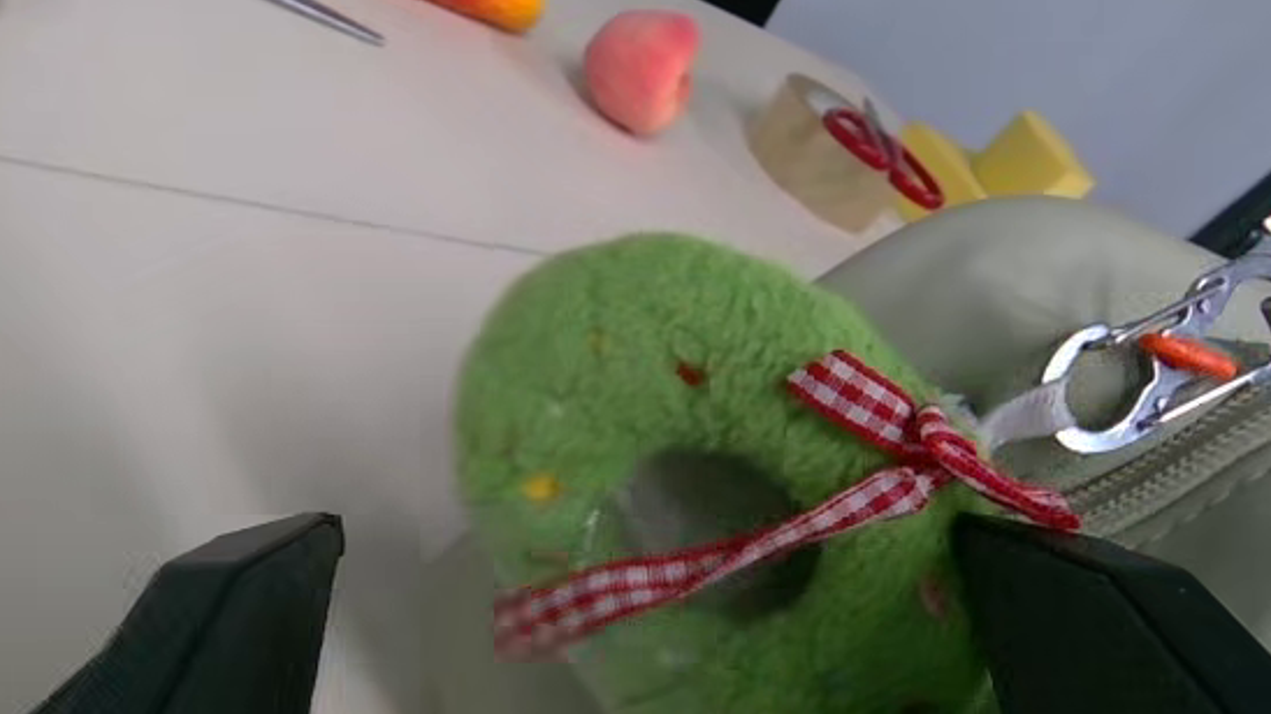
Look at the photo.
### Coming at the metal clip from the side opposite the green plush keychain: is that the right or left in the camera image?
right

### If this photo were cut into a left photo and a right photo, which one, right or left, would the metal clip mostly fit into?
right

